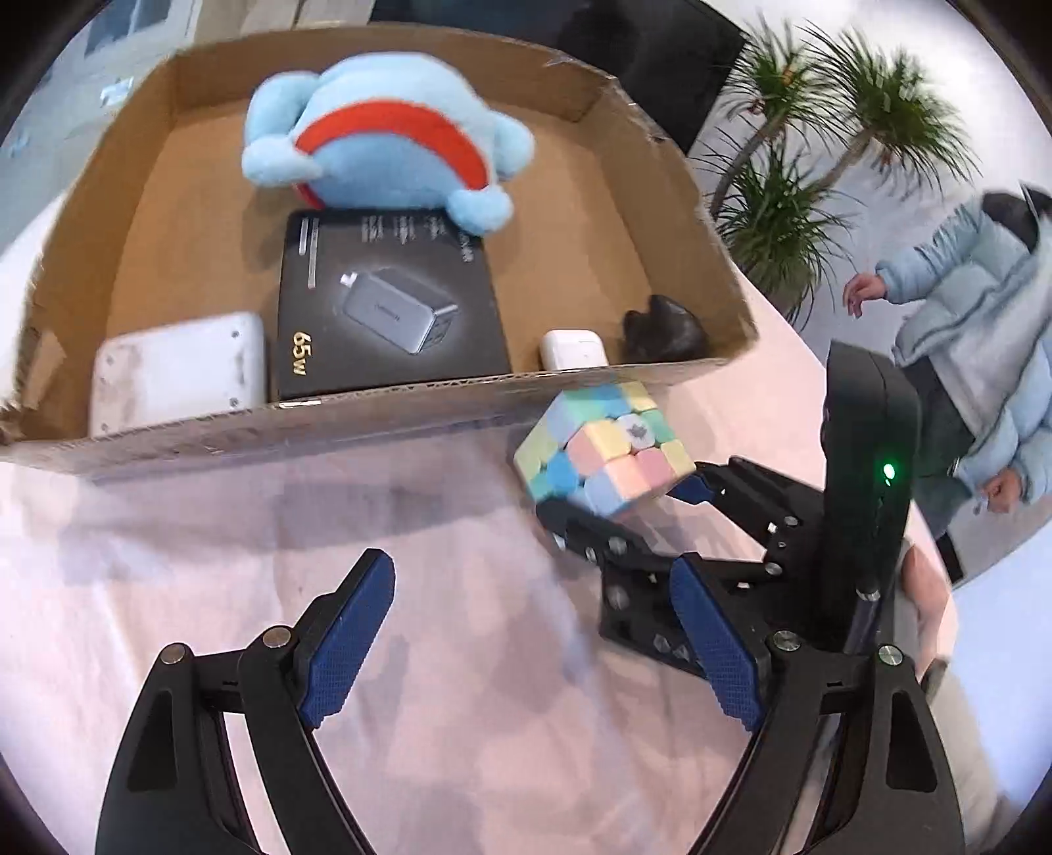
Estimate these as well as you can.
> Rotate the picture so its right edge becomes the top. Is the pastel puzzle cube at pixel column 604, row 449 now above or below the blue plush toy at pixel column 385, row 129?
above
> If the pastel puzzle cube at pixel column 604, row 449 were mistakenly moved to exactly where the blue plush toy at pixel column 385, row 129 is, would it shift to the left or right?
left
